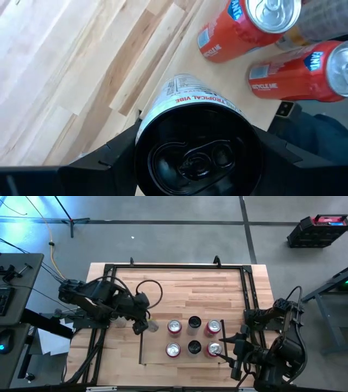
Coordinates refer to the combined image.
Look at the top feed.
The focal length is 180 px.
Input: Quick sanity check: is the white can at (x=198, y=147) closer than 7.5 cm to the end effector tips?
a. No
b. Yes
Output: b
